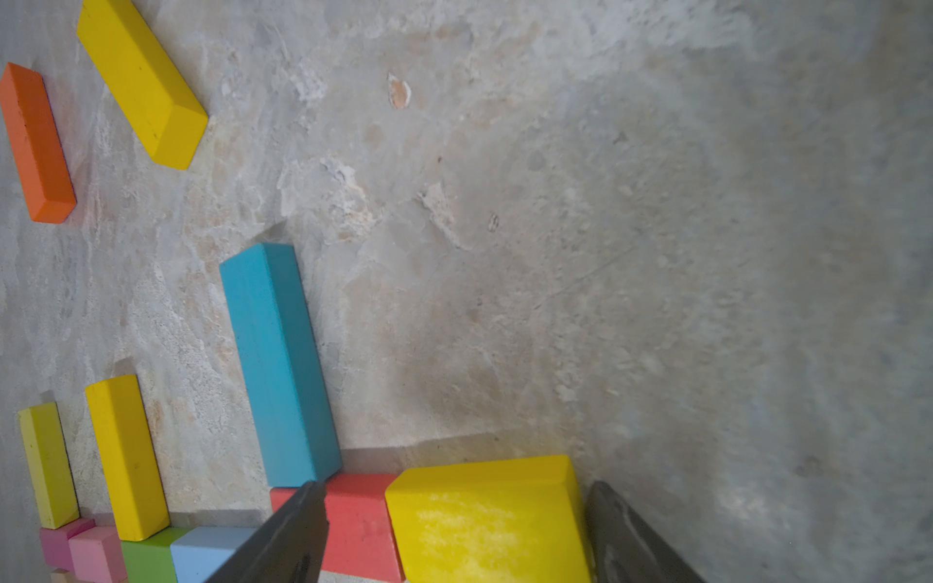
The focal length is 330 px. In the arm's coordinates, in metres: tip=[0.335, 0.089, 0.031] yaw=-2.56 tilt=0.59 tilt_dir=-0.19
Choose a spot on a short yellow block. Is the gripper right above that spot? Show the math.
Short yellow block: at (490, 515)
Spot straight below the gripper: (459, 489)
Gap right in the image ≈ 0.010 m
Gap up in the image ≈ -0.004 m
Image right, in the arm's axes = (cos(yaw), sin(yaw)) = (cos(-2.56), sin(-2.56)) = (-0.836, -0.549)
Image up, in the arm's axes = (-sin(yaw), cos(yaw)) = (0.549, -0.836)
Move = gap right × image right + gap up × image up = 0.010 × (-0.836, -0.549) + (-0.004) × (0.549, -0.836) = (-0.011, -0.002) m
New position = tip + move = (0.335, 0.089) + (-0.011, -0.002) = (0.324, 0.087) m
Length of the move = √((-0.011)² + (-0.002)²) = 0.011 m
Lined up (within 0.02 m)? 0.011 < 0.02, so yes
